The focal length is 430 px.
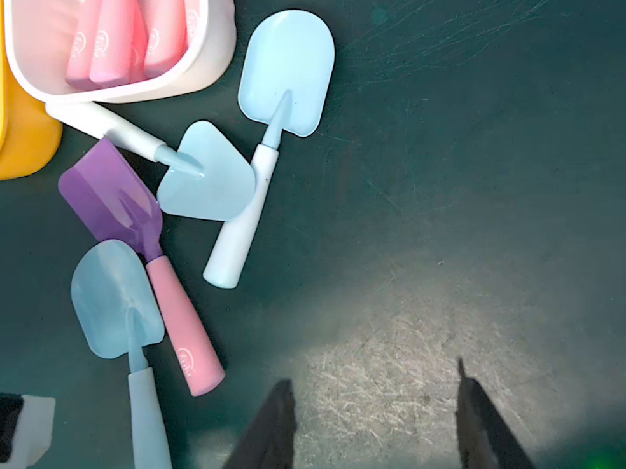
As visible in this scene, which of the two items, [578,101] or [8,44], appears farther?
[8,44]

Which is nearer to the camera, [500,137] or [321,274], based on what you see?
[500,137]

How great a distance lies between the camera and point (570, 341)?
285mm

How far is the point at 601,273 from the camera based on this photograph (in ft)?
0.903

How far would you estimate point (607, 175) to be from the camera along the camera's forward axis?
0.881ft

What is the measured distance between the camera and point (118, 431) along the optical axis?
1.320 ft

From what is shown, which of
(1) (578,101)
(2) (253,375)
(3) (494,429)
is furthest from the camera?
(2) (253,375)

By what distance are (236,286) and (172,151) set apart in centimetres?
11.5

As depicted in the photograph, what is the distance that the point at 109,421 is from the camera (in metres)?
0.405

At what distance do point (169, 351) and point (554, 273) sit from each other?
305 mm

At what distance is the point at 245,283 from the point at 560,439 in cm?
24.9

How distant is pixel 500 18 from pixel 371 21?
0.096m

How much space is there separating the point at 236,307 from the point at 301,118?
14.9 centimetres

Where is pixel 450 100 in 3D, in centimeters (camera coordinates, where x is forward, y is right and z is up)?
(29.7, 10.2, 9.3)

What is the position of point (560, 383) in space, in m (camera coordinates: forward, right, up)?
(0.289, 0.170, -0.093)

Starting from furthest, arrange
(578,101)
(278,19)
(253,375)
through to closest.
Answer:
(253,375) > (278,19) > (578,101)

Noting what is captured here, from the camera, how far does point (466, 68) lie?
0.292 metres

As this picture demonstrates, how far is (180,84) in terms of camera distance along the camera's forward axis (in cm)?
30.5

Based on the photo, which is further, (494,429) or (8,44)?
(8,44)

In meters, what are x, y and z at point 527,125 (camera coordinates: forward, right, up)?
(0.282, 0.153, 0.073)

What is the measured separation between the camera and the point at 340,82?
1.055ft

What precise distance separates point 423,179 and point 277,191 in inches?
4.52

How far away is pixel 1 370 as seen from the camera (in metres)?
0.435
